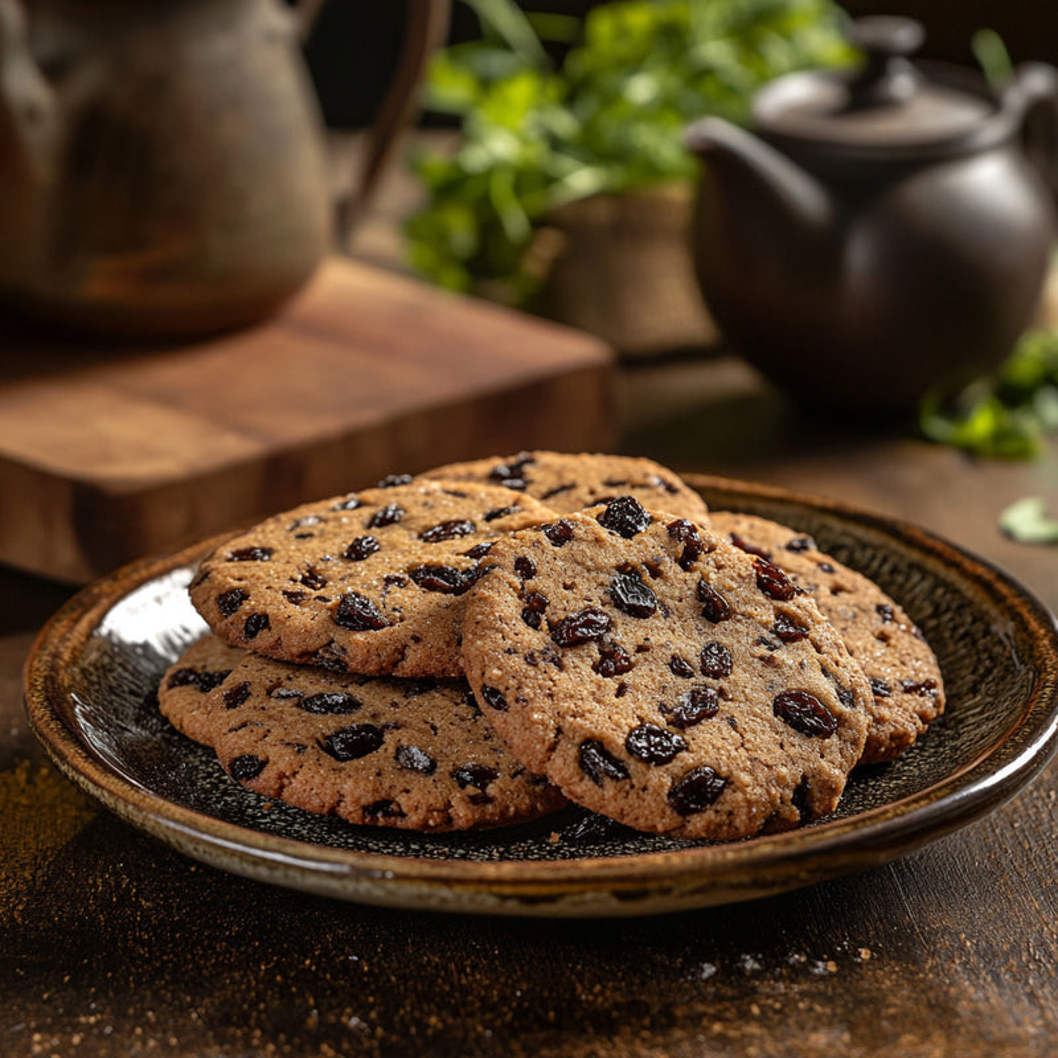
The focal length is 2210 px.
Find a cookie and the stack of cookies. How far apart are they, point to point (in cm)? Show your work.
Cookie: at (665, 676), depth ≈ 46.1 cm
Stack of cookies: at (545, 657), depth ≈ 45.8 cm
Gap in the image plane ≈ 2.5 cm
Depth gap = 46.1 - 45.8 = 0.3 cm
Distance = sqrt(gap in the image plane^2 + depth gap^2) = sqrt(2.5^2 + 0.3^2) = 2.5 cm
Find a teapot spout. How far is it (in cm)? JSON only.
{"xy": [759, 185], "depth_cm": 68.7}
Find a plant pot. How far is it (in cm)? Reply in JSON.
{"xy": [626, 271], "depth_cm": 80.3}
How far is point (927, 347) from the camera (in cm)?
69.6
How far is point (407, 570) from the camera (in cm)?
48.7
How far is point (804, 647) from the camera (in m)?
0.472
